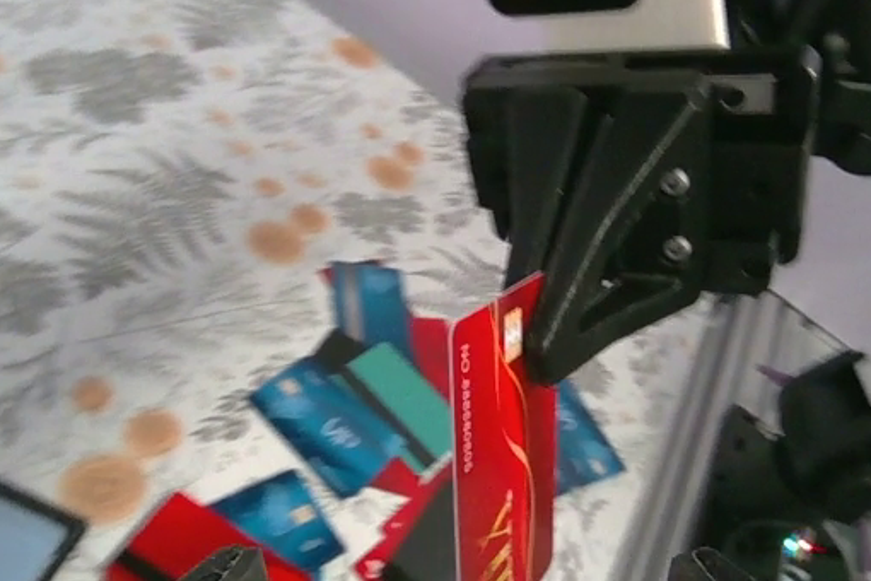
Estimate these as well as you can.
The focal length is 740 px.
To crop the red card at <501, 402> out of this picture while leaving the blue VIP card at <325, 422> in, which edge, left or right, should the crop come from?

Right

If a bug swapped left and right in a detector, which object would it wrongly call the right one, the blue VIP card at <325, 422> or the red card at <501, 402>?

The blue VIP card

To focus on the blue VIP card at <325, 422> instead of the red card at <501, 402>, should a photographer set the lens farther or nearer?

Farther

